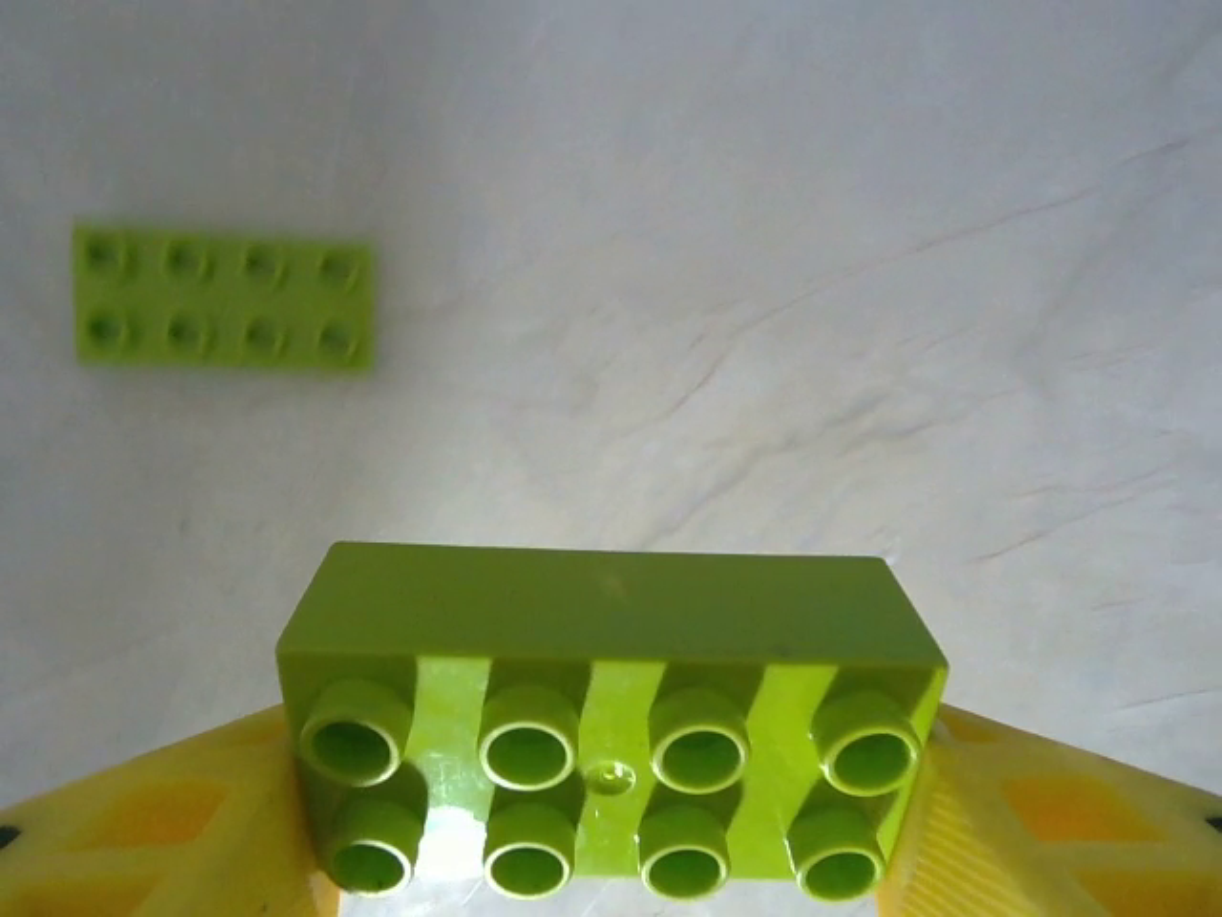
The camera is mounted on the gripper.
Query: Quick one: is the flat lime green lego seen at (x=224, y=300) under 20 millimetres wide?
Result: Nope.
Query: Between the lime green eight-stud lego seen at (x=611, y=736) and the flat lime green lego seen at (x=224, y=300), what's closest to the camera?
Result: The lime green eight-stud lego.
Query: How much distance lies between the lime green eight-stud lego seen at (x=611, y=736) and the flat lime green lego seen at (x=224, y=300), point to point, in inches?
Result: Approx. 5.6 inches.
